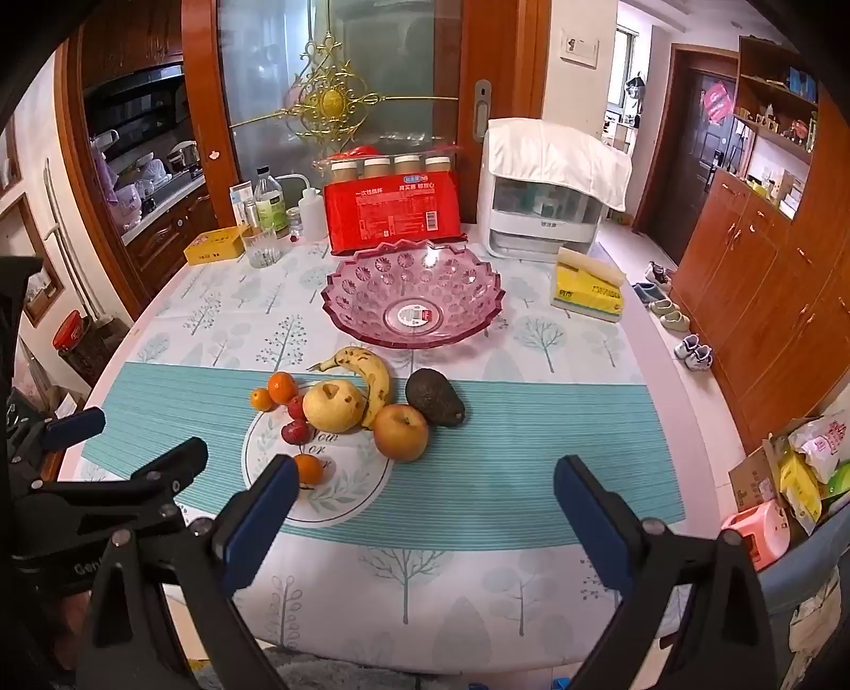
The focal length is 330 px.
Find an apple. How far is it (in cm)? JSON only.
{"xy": [399, 427], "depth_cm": 33.9}
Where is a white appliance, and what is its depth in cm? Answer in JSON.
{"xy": [547, 185], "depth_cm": 52.5}
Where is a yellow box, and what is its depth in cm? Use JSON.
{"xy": [217, 245], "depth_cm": 65.7}
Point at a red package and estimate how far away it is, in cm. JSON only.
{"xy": [370, 212], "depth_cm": 60.6}
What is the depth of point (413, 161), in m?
0.590
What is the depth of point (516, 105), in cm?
53.0
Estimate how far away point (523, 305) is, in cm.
56.1
